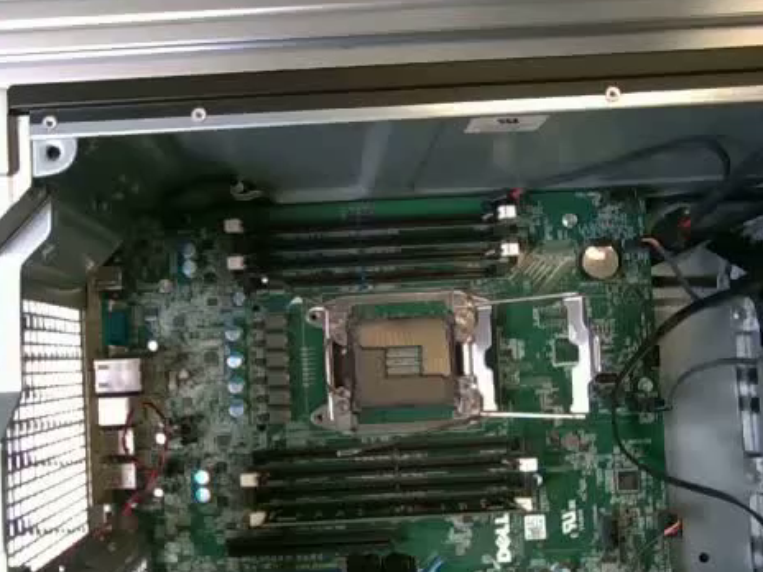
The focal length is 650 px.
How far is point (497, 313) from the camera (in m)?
0.359
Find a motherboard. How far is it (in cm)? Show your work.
Location: (334, 380)
Edge pixels: (93, 428), (608, 430)
Span in the image = √((608 - 93)² + (430 - 428)²) = 515 px
Real span ≈ 27.7 cm
Distance = focal length · real span / span in the image = 650 · 27.7 / 515 = 35.0 cm
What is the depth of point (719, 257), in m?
0.375
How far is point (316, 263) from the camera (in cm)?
36.0
